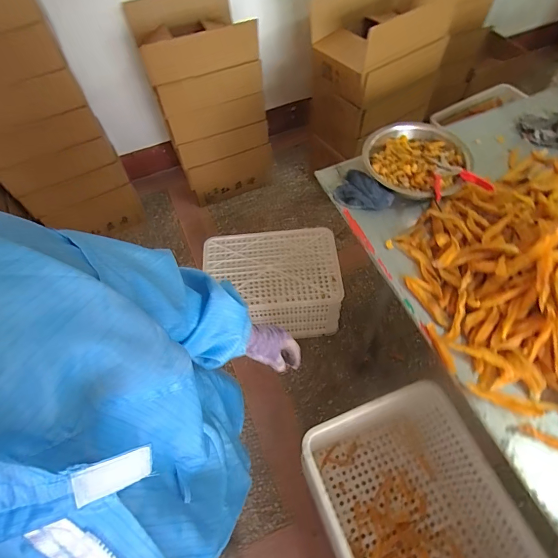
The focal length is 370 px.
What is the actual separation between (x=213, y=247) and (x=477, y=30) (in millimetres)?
1594

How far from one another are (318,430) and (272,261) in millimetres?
713

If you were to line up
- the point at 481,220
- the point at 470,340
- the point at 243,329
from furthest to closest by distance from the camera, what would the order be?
the point at 481,220 → the point at 470,340 → the point at 243,329

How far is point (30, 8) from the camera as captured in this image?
1.09 metres

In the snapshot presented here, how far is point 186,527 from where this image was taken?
0.28 meters

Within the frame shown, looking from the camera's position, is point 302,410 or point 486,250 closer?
point 486,250

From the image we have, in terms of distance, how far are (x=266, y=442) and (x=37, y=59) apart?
1554 mm

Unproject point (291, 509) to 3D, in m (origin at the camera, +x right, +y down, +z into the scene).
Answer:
(0.042, 0.785, 1.270)

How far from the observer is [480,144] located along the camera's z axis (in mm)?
1078

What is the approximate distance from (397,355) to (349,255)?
0.51 metres

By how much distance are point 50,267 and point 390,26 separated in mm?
1486

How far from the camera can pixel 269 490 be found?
1301 mm

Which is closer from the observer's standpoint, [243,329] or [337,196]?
[243,329]

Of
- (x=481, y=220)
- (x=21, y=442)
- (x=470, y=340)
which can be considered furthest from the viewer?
(x=481, y=220)

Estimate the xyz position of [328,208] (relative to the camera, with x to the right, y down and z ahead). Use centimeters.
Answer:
(25.4, -36.1, 191.6)

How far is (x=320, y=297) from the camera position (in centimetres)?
135.5

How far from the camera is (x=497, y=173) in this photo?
1.06 m

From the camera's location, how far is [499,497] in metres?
0.80

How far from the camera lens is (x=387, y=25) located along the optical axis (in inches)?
51.04

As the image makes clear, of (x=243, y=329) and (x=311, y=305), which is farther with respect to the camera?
(x=311, y=305)

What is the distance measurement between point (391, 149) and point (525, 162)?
1.171 ft

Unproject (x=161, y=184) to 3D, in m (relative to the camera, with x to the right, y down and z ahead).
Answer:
(-0.636, -0.513, 2.011)

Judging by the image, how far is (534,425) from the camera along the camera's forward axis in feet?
2.14
